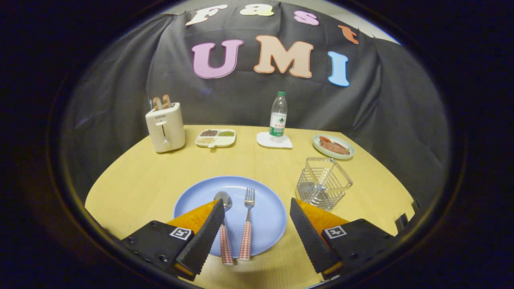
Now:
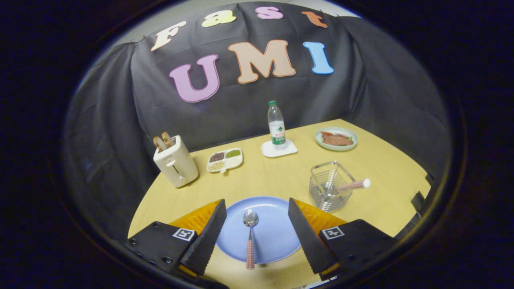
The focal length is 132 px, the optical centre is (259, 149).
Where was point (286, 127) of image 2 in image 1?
[286, 123]
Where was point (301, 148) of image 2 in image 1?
[297, 146]
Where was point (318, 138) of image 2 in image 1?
[316, 141]
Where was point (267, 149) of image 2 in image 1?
[262, 138]
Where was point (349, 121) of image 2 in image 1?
[349, 137]
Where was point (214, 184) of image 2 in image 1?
[197, 157]
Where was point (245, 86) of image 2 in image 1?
[258, 76]
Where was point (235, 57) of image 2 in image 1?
[259, 47]
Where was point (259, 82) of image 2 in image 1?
[273, 76]
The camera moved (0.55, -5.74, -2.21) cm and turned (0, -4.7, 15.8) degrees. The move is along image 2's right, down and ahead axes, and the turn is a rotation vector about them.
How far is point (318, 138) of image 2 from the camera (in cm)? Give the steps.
Match in image 1: (316, 141)
Lens distortion: small
Without the rotation = (316, 141) rotated by (0, 4.7, -15.8) degrees = (325, 123)
Disparity in y = 123 - 138 = -15 px
Pixels from centre = 123 - 149 = -26 px
Depth = (focal length · move down - pixels from centre · move ahead) / disparity = (132 · (-5.74) - (-26) · (-2.21)) / (-15) = (-757.68 - 57.46) / (-15) = -815.14 / (-15) = 54.3 cm
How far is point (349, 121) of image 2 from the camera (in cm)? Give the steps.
Match in image 1: (349, 137)
Lens distortion: too large to triangulate
Depth by eye ≈ 78.8 cm
